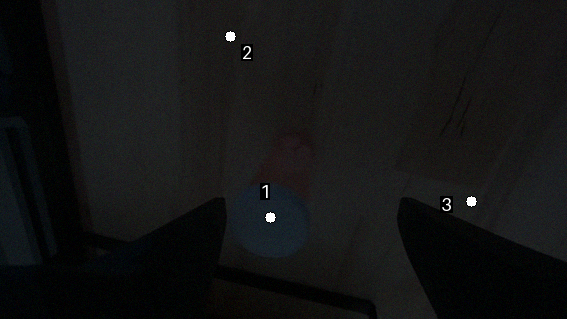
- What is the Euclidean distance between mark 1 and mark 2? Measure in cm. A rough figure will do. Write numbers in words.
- Eight centimetres
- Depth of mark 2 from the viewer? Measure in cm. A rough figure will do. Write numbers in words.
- Thirteen centimetres
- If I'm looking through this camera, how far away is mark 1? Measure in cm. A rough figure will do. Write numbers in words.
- Nine centimetres
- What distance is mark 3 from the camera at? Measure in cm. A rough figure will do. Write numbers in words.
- Fourteen centimetres
